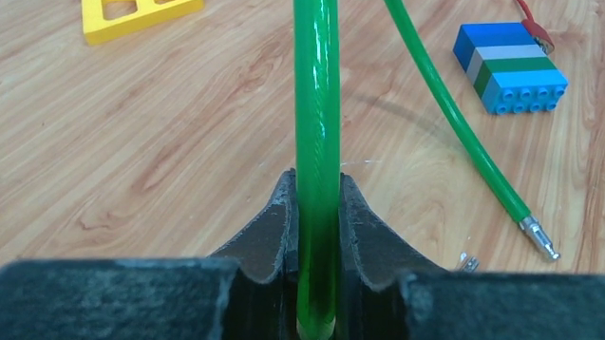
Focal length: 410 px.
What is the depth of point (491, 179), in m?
0.30
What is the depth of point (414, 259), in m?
0.08
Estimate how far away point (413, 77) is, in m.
0.40
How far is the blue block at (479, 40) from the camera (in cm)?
39.3
